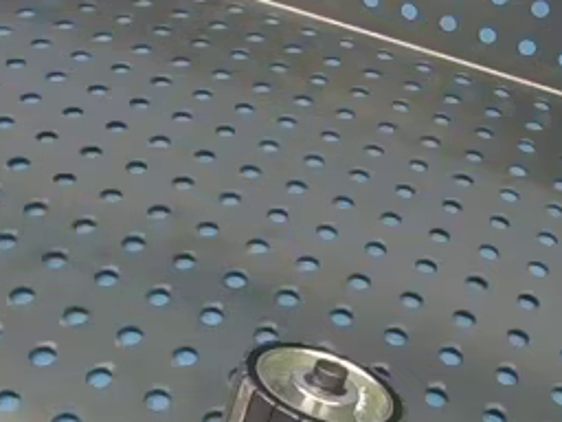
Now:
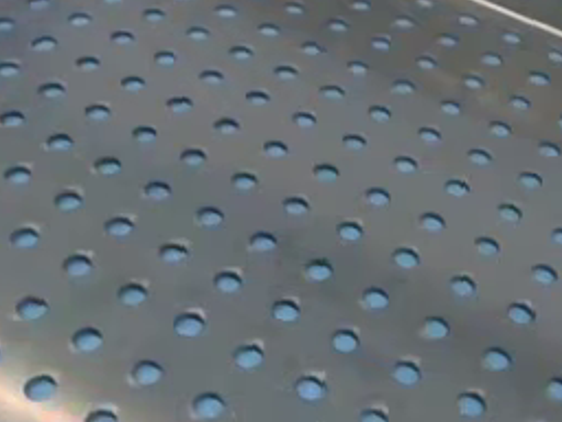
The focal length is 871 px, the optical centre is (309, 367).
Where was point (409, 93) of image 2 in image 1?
[267, 93]
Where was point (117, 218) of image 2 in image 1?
[32, 205]
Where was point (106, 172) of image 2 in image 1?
[17, 170]
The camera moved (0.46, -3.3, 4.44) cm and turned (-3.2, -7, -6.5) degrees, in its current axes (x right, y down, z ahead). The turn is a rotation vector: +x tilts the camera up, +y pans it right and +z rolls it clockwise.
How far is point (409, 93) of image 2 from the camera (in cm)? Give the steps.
Same point in image 1: (267, 93)
Lens distortion: small
Without the rotation = (267, 93) rotated by (3.2, 7, 6.5) degrees = (408, 40)
Disparity in y = 40 - 93 = -53 px
Pixels from centre = 40 - 367 = -327 px
Depth = (focal length · move down - pixels from centre · move ahead) / disparity = (871 · (-3.3) - (-327) · 4.44) / (-53) = (-2874.3 - (-1451.88)) / (-53) = -1422.42 / (-53) = 26.8 cm
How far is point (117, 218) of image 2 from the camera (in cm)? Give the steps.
Same point in image 1: (32, 205)
Lens distortion: small
Without the rotation = (32, 205) rotated by (3.2, 7, 6.5) degrees = (165, 136)
Disparity in y = 136 - 218 = -82 px
Pixels from centre = 136 - 367 = -231 px
Depth = (focal length · move down - pixels from centre · move ahead) / disparity = (871 · (-3.3) - (-231) · 4.44) / (-82) = (-2874.3 - (-1025.64)) / (-82) = -1848.66 / (-82) = 22.5 cm
